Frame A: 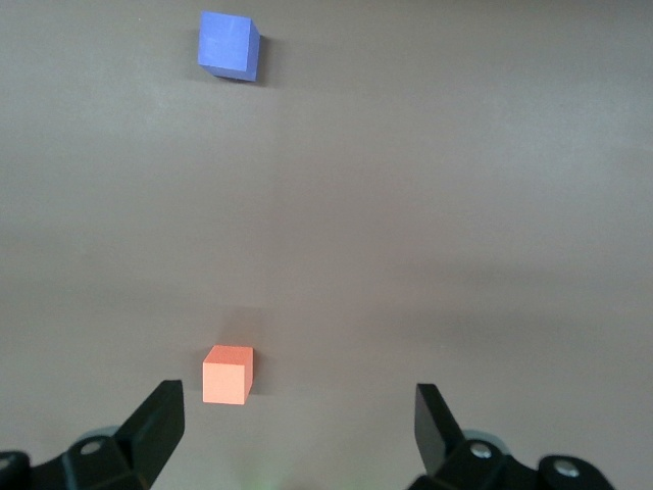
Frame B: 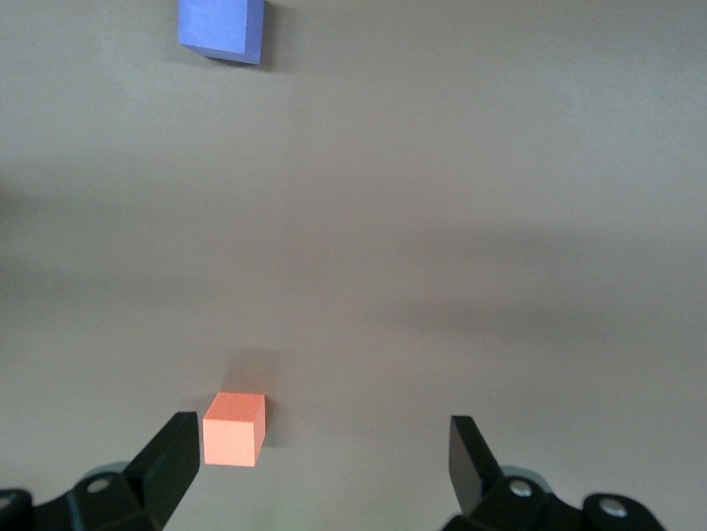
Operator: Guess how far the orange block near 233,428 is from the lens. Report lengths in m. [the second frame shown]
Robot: 0.497 metres
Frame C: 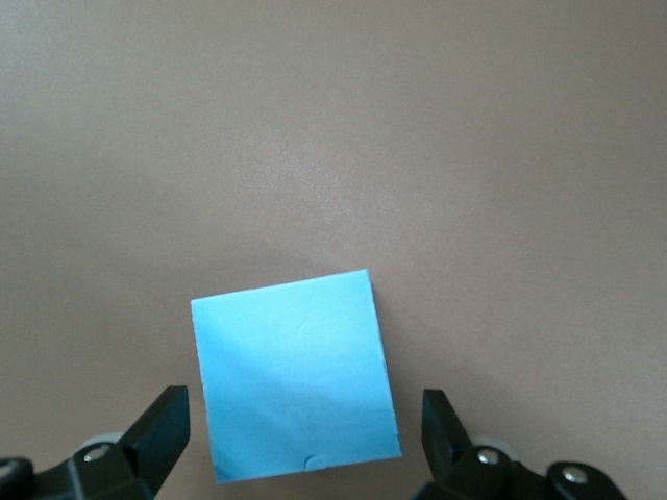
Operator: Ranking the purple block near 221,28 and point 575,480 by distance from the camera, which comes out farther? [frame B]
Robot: point 575,480
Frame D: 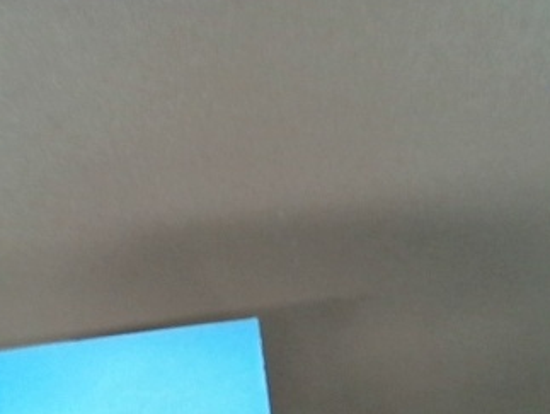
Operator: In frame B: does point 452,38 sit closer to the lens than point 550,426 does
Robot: yes
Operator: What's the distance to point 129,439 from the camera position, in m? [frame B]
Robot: 0.571 metres
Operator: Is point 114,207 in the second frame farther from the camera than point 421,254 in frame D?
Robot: yes
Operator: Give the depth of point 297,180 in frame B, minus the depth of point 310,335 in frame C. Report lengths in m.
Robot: 0.343 metres
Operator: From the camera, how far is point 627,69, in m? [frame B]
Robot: 0.438 metres
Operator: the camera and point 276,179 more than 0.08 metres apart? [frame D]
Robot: yes
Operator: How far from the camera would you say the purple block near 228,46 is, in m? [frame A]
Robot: 0.471 metres
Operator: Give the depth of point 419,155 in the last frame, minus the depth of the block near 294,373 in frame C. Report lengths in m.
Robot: 0.070 metres
